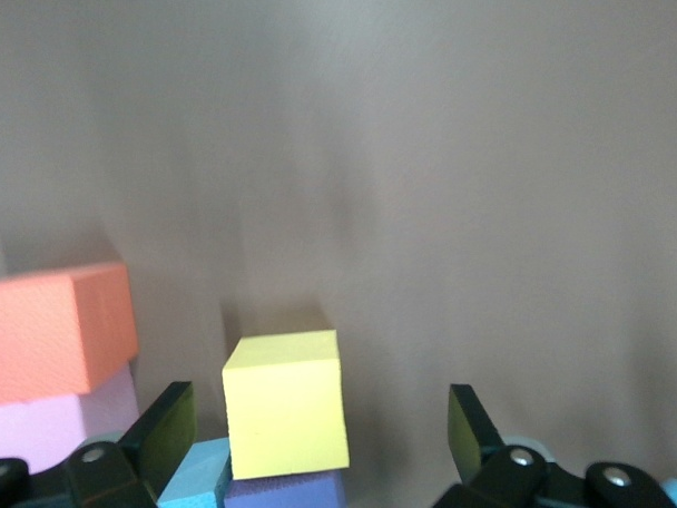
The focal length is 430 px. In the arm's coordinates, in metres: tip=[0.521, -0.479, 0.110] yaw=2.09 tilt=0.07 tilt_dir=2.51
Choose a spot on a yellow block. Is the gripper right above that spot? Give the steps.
Yellow block: at (284, 403)
Going straight down, the gripper lands at: (321, 357)
Gap right in the image ≈ -0.020 m
Gap up in the image ≈ -0.021 m
Image right, in the arm's axes = (cos(yaw), sin(yaw)) = (cos(2.09), sin(2.09)) = (-0.496, 0.868)
Image up, in the arm's axes = (-sin(yaw), cos(yaw)) = (-0.868, -0.496)
Move = gap right × image right + gap up × image up = -0.020 × (-0.496, 0.868) + (-0.021) × (-0.868, -0.496) = (0.028, -0.007) m
Target = tip + move = (0.521, -0.479) + (0.028, -0.007) = (0.549, -0.486) m
Length of the move = √(0.028² + (-0.007)²) = 0.029 m
Lined up (within 0.02 m)? 0.029 ≥ 0.02, so no
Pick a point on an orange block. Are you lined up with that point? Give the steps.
Orange block: at (57, 329)
Going straight down, the gripper lands at: (321, 357)
Gap right in the image ≈ -0.130 m
Gap up in the image ≈ 0.022 m
Image right, in the arm's axes = (cos(yaw), sin(yaw)) = (cos(2.09), sin(2.09)) = (-0.496, 0.868)
Image up, in the arm's axes = (-sin(yaw), cos(yaw)) = (-0.868, -0.496)
Move = gap right × image right + gap up × image up = -0.130 × (-0.496, 0.868) + 0.022 × (-0.868, -0.496) = (0.045, -0.124) m
Target = tip + move = (0.521, -0.479) + (0.045, -0.124) = (0.566, -0.603) m
Length of the move = √(0.045² + (-0.124)²) = 0.132 m
Lined up (within 0.02 m)? 0.132 ≥ 0.02, so no
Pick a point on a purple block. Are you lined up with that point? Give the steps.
Purple block: at (284, 490)
Going straight down, the gripper lands at: (321, 357)
Gap right in the image ≈ -0.021 m
Gap up in the image ≈ -0.066 m
Image right, in the arm's axes = (cos(yaw), sin(yaw)) = (cos(2.09), sin(2.09)) = (-0.496, 0.868)
Image up, in the arm's axes = (-sin(yaw), cos(yaw)) = (-0.868, -0.496)
Move = gap right × image right + gap up × image up = -0.021 × (-0.496, 0.868) + (-0.066) × (-0.868, -0.496) = (0.068, 0.015) m
Target = tip + move = (0.521, -0.479) + (0.068, 0.015) = (0.589, -0.464) m
Length of the move = √(0.068² + 0.015²) = 0.070 m
Lined up (within 0.02 m)? 0.070 ≥ 0.02, so no
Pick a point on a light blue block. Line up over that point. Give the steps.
Light blue block: at (196, 475)
Going straight down, the gripper lands at: (321, 357)
Gap right in the image ≈ -0.071 m
Gap up in the image ≈ -0.065 m
Image right, in the arm's axes = (cos(yaw), sin(yaw)) = (cos(2.09), sin(2.09)) = (-0.496, 0.868)
Image up, in the arm's axes = (-sin(yaw), cos(yaw)) = (-0.868, -0.496)
Move = gap right × image right + gap up × image up = -0.071 × (-0.496, 0.868) + (-0.065) × (-0.868, -0.496) = (0.092, -0.029) m
Target = tip + move = (0.521, -0.479) + (0.092, -0.029) = (0.613, -0.508) m
Length of the move = √(0.092² + (-0.029)²) = 0.096 m
Lined up to begin with (within 0.02 m)? 0.096 ≥ 0.02, so no
